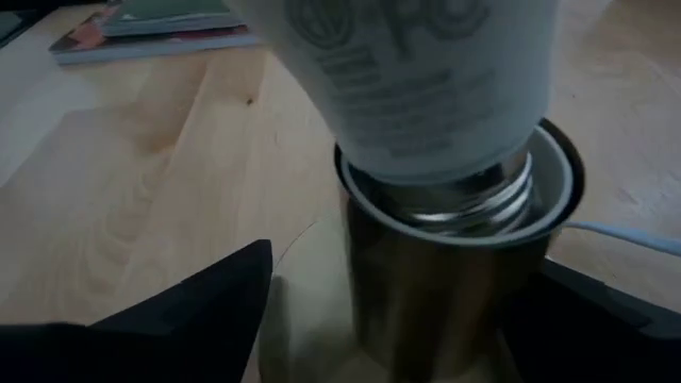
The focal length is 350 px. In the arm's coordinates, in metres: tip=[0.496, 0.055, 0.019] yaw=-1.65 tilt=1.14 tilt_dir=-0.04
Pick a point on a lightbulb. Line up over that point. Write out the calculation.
Lightbulb: pixel (427, 73)
Going straight down, the gripper lands at: (378, 292)
Offset right in the image: about 0.006 m
Offset up in the image: about -0.020 m (measured parallel to the ground, though from here the point appears above the landing spot)
Image right, in the arm's axes = (cos(yaw), sin(yaw)) = (cos(-1.65), sin(-1.65)) = (-0.079, -0.997)
Image up, in the arm's axes = (-sin(yaw), cos(yaw)) = (0.997, -0.079)
Move = offset right * image right + offset up * image up = 0.006 * (-0.079, -0.997) + (-0.020) * (0.997, -0.079) = (-0.020, -0.004) m
Goal = tip + move = (0.496, 0.055) + (-0.020, -0.004) = (0.476, 0.051) m
Distance to move = sqrt((-0.020)^2 + (-0.004)^2) = 0.02040 m
Already lined up (within 0.02 m)? 0.02040 >= 0.02, so no
